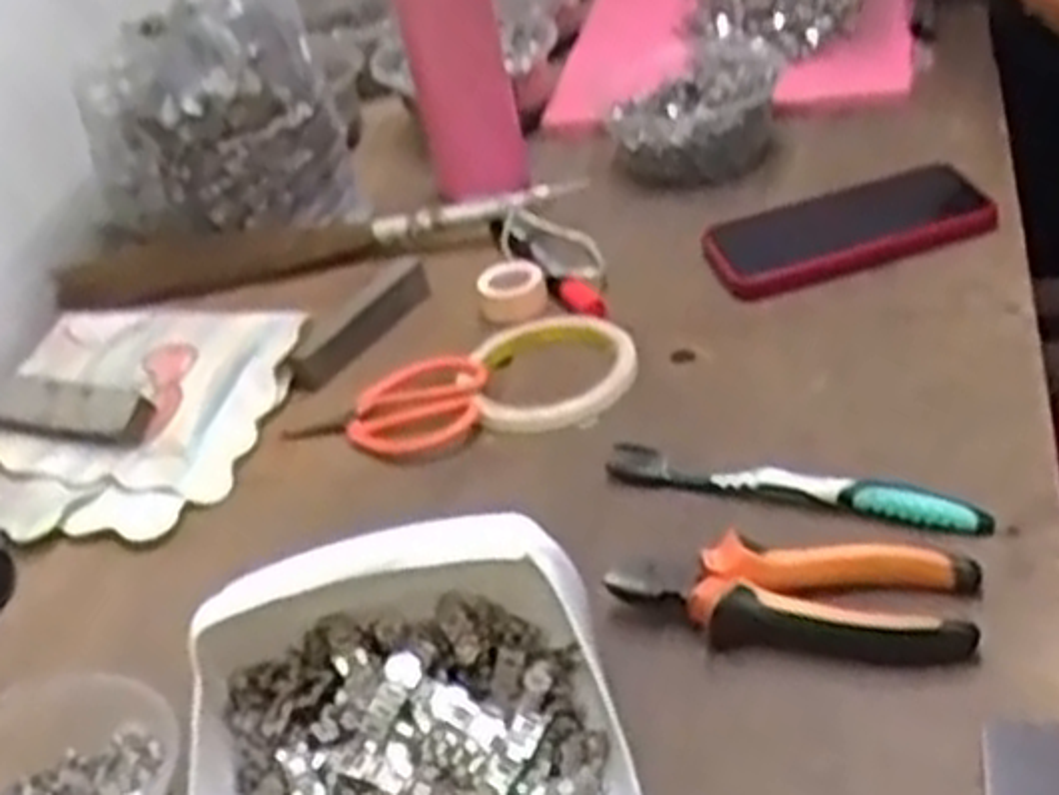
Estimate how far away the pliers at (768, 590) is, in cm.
58.8
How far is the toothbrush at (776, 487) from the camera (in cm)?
65.4
